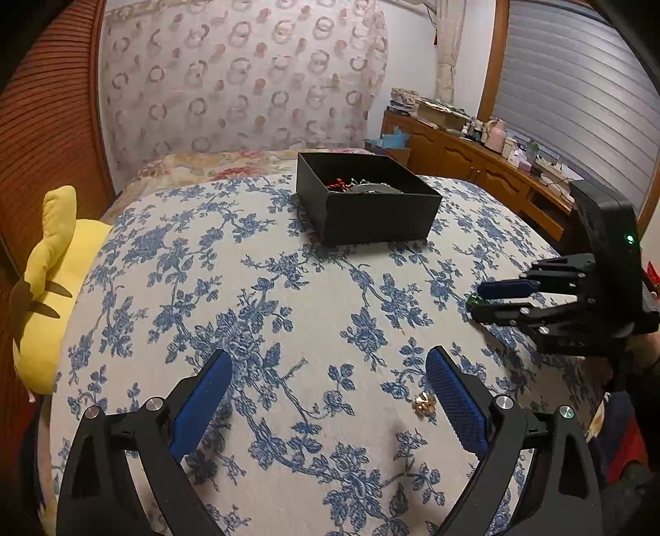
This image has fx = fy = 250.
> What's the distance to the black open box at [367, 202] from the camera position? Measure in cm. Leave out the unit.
21.9
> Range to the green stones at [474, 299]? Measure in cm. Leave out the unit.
20.2
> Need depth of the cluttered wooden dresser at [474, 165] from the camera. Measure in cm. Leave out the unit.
129.4
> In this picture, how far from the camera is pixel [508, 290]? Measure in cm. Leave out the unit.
19.1
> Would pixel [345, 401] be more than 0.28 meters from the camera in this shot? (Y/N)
N
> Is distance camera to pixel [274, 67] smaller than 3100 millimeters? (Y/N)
Y
